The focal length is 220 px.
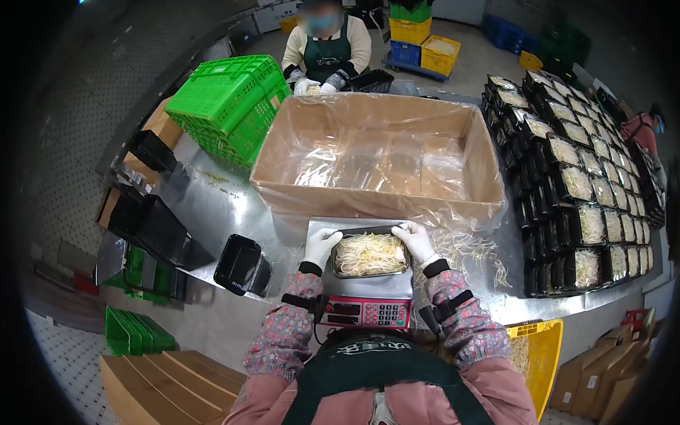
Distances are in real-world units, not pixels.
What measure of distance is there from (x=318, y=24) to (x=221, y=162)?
33.41 inches

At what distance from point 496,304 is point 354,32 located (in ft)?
4.224

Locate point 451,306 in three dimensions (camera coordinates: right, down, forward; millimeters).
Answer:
(220, 187, 370)

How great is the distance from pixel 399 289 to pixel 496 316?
1.241 feet

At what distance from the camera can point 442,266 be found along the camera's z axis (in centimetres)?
44.8

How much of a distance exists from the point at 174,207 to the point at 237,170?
1.273 feet

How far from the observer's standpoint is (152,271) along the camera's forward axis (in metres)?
0.975

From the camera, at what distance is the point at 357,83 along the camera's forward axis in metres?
0.838

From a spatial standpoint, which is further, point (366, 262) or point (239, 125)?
point (239, 125)

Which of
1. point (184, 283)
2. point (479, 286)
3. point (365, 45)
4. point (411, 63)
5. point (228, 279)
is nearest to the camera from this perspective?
point (479, 286)

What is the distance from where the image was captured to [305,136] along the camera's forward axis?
905mm

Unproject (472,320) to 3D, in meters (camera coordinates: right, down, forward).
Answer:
(0.242, 0.201, 0.315)

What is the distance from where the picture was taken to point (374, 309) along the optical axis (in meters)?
0.547

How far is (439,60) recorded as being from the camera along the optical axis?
1850 millimetres

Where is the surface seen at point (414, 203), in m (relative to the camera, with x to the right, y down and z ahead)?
(0.191, -0.023, 0.544)

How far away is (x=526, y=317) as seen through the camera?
498mm

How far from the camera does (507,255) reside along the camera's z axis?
59.6 centimetres

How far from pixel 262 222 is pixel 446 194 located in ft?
2.179

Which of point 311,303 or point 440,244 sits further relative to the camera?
point 440,244

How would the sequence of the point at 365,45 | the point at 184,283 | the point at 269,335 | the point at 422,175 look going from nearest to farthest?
the point at 269,335 < the point at 422,175 < the point at 365,45 < the point at 184,283

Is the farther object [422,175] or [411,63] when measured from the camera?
[411,63]

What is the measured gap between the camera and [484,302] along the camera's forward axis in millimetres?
549

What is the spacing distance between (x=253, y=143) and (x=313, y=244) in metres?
0.496
